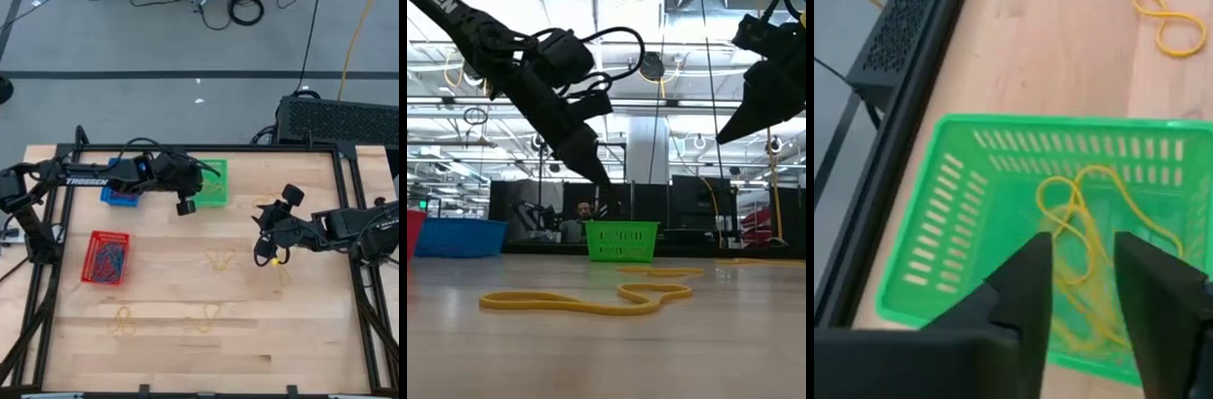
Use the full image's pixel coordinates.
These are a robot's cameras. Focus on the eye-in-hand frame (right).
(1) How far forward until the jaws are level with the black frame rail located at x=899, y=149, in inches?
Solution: 6.9 in
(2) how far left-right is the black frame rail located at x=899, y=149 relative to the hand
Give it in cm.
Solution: Left by 12.1 cm
